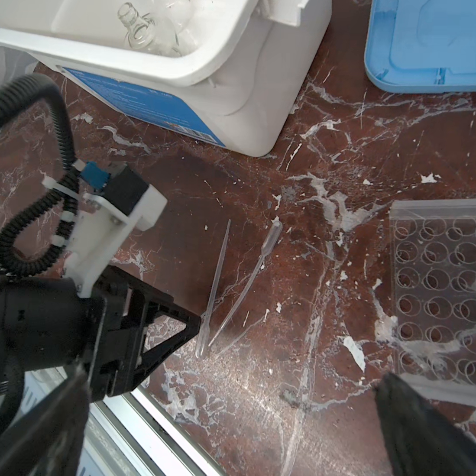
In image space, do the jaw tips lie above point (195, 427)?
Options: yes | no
yes
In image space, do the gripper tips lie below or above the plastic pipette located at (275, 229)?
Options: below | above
below
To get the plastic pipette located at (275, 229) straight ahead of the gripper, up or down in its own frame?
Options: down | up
down
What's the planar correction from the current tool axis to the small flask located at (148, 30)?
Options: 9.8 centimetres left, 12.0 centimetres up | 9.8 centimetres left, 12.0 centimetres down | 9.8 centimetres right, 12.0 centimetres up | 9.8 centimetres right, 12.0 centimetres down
9.8 centimetres left, 12.0 centimetres up
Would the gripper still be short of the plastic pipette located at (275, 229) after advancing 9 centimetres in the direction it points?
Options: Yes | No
Yes
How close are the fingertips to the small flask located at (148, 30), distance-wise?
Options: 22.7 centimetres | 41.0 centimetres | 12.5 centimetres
41.0 centimetres
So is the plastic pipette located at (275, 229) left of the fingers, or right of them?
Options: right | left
right
